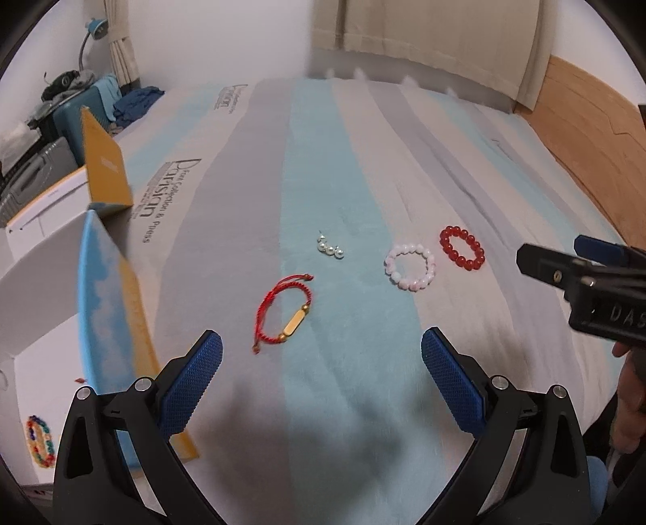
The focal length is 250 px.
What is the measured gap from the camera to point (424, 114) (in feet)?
2.33

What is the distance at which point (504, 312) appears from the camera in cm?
25.6

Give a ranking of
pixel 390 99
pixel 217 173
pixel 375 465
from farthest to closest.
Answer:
pixel 390 99 → pixel 217 173 → pixel 375 465

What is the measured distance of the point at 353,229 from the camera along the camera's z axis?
0.33 m

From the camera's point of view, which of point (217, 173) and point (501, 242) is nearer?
point (501, 242)

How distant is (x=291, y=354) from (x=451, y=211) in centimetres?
34.2

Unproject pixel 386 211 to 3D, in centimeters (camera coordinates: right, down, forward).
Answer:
(9.7, -8.0, 35.8)

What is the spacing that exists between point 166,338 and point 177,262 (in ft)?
0.33

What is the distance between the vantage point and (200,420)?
0.17 metres

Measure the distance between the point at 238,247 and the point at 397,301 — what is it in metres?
0.20

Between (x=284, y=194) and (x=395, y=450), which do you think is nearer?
(x=395, y=450)

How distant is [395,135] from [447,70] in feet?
2.25

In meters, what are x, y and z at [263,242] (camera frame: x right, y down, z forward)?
(-0.072, -0.028, 0.303)

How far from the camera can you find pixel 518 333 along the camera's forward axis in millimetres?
238

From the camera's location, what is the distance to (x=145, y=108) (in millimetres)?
683

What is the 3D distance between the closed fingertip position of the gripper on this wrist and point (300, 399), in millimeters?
108

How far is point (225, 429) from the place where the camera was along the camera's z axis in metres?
0.17

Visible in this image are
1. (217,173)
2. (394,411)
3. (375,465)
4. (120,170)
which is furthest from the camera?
(217,173)

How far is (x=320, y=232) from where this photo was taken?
319 millimetres

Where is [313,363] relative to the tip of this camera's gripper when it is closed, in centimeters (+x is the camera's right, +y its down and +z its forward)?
(-0.7, 5.6, 8.6)

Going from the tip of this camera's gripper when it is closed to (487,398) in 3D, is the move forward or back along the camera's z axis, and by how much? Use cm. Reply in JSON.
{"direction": "back", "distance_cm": 7.2}

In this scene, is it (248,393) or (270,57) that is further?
(270,57)

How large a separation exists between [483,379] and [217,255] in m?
0.29

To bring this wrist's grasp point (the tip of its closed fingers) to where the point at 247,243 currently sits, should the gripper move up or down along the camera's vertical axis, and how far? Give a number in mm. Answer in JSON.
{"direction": "up", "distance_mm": 62}

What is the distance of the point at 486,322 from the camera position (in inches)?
9.74

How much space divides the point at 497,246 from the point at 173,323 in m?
0.47

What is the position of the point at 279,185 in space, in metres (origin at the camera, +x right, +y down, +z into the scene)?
(-0.068, -0.129, 0.385)
